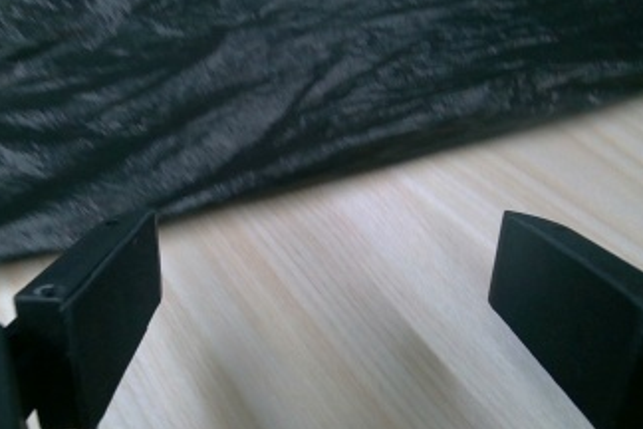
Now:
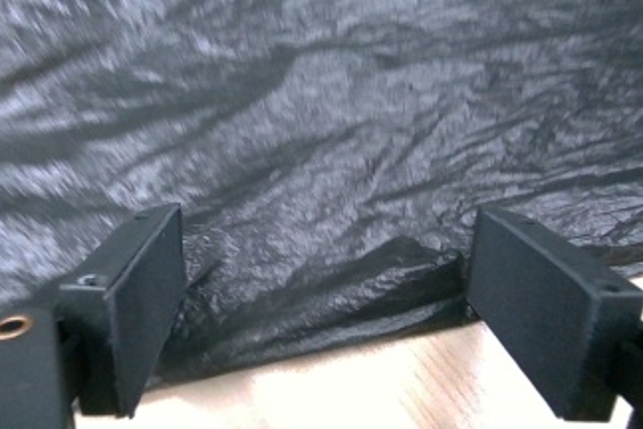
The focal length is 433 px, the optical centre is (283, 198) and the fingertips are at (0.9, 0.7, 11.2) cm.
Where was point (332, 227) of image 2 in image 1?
[251, 136]
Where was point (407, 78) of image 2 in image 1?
[309, 42]
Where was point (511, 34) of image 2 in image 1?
[387, 10]
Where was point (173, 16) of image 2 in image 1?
[137, 11]
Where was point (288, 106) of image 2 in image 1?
[222, 64]
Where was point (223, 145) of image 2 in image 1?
[174, 92]
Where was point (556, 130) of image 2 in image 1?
[414, 68]
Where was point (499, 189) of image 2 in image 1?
[371, 104]
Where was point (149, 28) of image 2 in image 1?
[119, 20]
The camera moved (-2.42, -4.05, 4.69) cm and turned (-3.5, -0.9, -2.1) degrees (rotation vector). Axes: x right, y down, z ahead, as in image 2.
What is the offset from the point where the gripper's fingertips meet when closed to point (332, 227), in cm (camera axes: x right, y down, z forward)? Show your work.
Match in image 1: (251, 136)
Lens distortion: small
Without the rotation = (251, 136) rotated by (3.5, 0.9, 2.1) degrees = (260, 108)
Shift in y = 108 - 227 = -119 px
Pixels from centre = 108 - 198 = -90 px
Depth = (focal length × move down - pixels from centre × move ahead) / shift = (433 × (-4.05) - (-90) × 4.69) / (-119) = (-1753.65 - (-422.1)) / (-119) = -1331.55 / (-119) = 11.2 cm
Right of the camera = (x - centre x) × depth / focal length = (332 - 283) × 11.2 / 433 = 1.3 cm
Down from the camera = (y - centre y) × depth / focal length = (227 - 198) × 11.2 / 433 = 0.8 cm
From the fingertips = (right, down, depth) - fingertips = (1.3, 0.8, 11.2) - (0.9, 0.7, 11.2) = (0.4, 0.1, 0.0) cm
Would closing now pinch that exact spot? yes
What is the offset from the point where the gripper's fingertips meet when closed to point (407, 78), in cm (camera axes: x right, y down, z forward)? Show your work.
Match in image 1: (309, 42)
Lens distortion: small
Without the rotation = (309, 42) rotated by (3.5, 0.9, 2.1) degrees = (323, 12)
Shift in x = 323 - 407 = -84 px
Pixels from centre = 323 - 283 = 40 px
Depth = (focal length × move right - pixels from centre × move ahead) / shift = (433 × (-2.42) - 40 × 4.69) / (-84) = (-1047.86 - 187.6) / (-84) = -1235.46 / (-84) = 14.7 cm
Right of the camera = (x - centre x) × depth / focal length = (407 - 283) × 14.7 / 433 = 4.2 cm
Down from the camera = (y - centre y) × depth / focal length = (78 - 198) × 14.7 / 433 = -4.1 cm
From the fingertips = (right, down, depth) - fingertips = (4.2, -4.1, 14.7) - (0.9, 0.7, 11.2) = (3.3, -4.8, 3.5) cm
Would closing now pinch that exact spot? no
